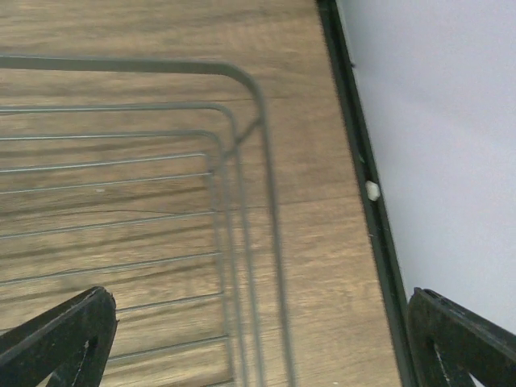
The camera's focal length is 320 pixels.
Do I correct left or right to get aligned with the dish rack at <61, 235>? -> left
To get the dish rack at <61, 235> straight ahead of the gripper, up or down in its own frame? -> down
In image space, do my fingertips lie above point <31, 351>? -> yes
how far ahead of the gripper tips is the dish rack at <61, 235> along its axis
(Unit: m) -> 0.123 meters
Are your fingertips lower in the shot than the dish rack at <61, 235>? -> yes
